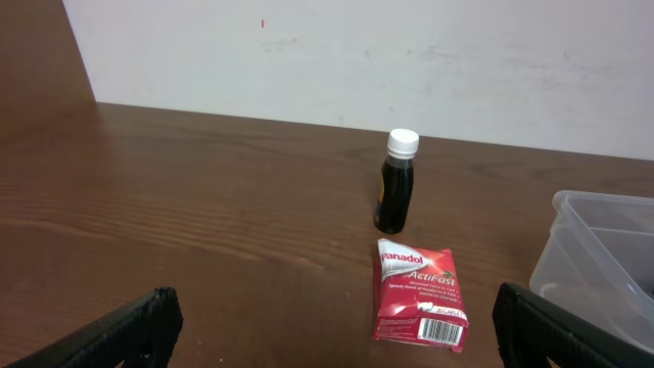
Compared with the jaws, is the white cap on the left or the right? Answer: right
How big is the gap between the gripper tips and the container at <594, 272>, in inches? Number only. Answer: 8.6
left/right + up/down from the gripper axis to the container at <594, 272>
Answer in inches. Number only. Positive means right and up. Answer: (7.0, -3.1)
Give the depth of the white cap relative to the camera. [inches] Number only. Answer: 12.6
